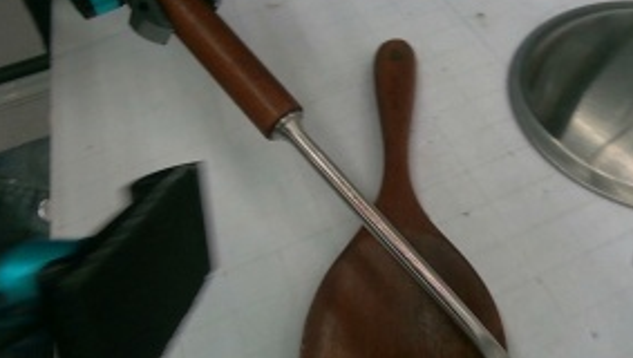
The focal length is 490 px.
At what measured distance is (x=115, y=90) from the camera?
30.6 cm

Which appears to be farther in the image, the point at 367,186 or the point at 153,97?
the point at 153,97

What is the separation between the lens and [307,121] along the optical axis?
262mm

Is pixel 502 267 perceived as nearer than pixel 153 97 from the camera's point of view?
Yes

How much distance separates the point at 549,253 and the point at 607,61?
120mm

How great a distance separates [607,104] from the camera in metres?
0.226

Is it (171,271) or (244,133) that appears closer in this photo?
(171,271)

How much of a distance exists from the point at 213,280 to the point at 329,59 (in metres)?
0.144

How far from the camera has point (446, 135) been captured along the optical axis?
0.783ft

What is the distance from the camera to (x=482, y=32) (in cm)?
27.7

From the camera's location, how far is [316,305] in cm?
18.8

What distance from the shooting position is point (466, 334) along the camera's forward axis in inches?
6.59

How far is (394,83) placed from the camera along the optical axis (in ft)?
0.808

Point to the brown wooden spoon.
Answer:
(392, 341)

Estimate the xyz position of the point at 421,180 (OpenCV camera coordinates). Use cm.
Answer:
(5.0, 0.1, 22.7)

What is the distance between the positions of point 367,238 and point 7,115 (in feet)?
4.493

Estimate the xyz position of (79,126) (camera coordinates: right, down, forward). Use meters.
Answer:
(-0.134, -0.030, 0.294)

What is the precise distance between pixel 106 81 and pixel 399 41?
0.593ft
